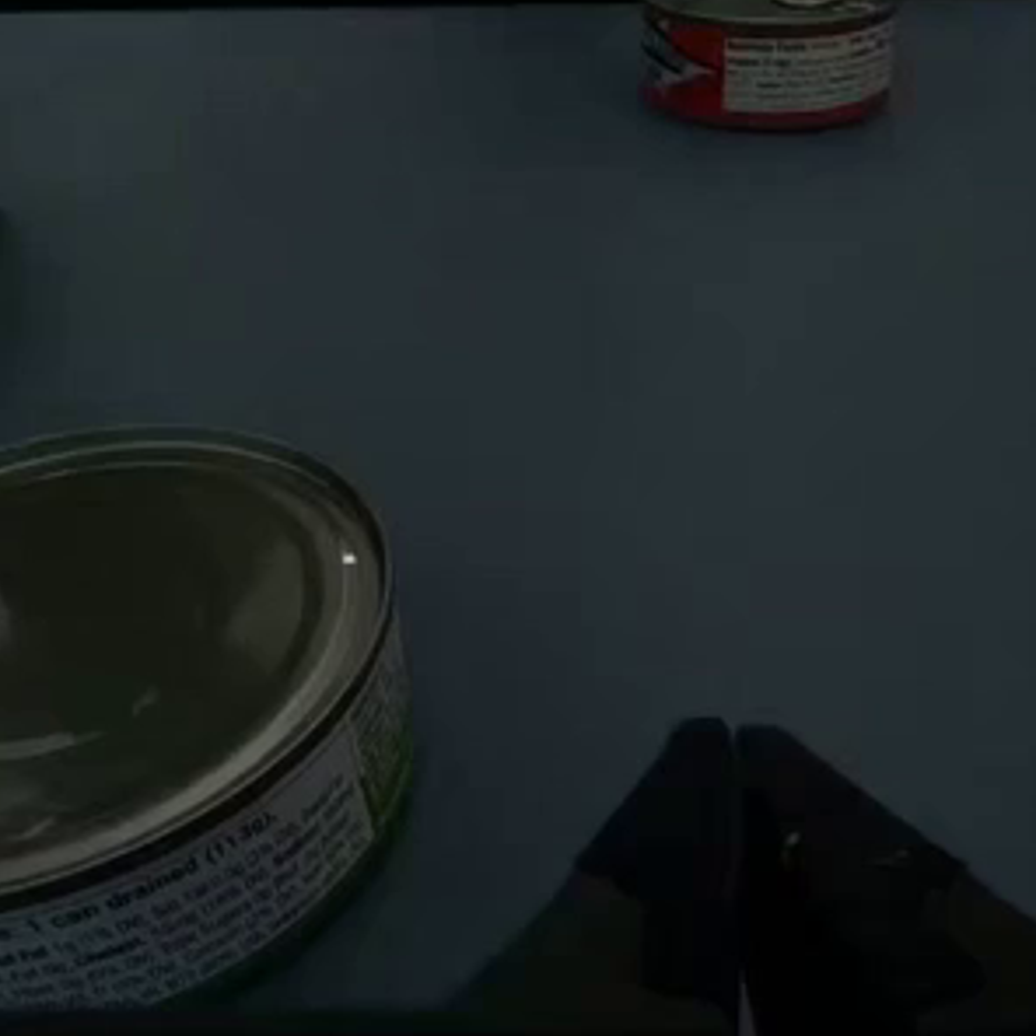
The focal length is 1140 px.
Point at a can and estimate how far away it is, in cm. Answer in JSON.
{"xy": [764, 22], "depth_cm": 33.6}
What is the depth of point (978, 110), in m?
0.367
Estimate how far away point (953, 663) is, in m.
0.177
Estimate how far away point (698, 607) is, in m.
0.188
